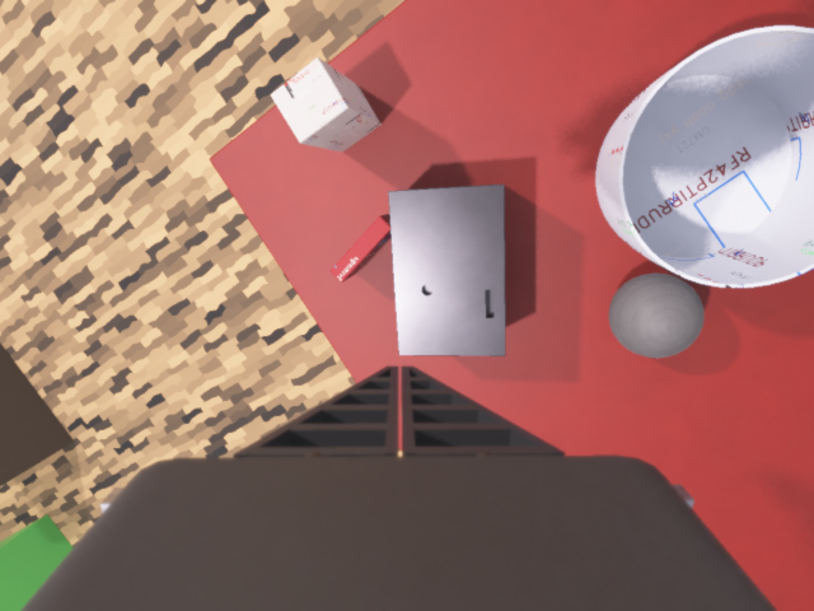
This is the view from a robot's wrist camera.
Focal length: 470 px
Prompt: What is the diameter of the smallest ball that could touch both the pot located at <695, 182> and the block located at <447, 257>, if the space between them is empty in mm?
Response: ~71 mm.

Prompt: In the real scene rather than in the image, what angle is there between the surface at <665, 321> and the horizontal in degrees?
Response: ~9 deg.

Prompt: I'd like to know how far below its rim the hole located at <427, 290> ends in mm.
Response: ~7 mm.

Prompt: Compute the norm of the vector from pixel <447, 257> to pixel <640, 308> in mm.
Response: ~148 mm.

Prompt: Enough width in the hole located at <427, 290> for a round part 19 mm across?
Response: Nope.

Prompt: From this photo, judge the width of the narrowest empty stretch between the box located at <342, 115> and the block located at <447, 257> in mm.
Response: ~58 mm.

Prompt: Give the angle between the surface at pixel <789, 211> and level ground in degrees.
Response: ~86 deg.

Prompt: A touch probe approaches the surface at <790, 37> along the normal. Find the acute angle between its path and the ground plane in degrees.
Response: ~0 deg.

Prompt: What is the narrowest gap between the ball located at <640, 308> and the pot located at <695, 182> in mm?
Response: ~7 mm.

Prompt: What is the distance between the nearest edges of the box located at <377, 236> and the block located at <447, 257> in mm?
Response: ~6 mm.

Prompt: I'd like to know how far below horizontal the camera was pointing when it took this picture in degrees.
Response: ~72 deg.

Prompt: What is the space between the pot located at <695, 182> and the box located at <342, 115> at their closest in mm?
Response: ~179 mm.

